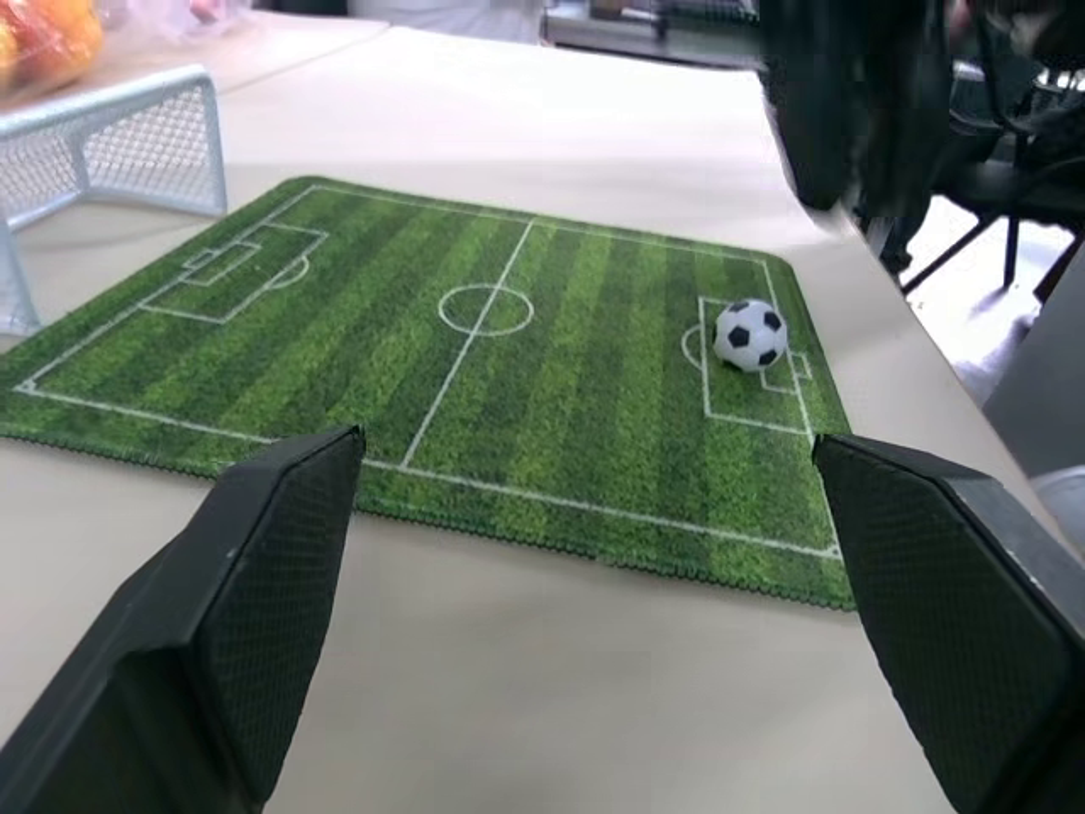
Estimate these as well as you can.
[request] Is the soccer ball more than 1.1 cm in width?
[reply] yep
